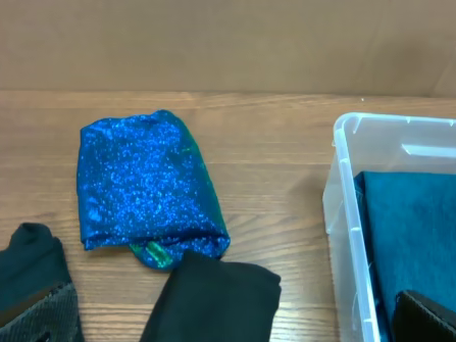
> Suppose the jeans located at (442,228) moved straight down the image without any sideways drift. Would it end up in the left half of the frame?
no
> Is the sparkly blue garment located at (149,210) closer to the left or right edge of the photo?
left
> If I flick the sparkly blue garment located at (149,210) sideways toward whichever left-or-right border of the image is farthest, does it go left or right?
right
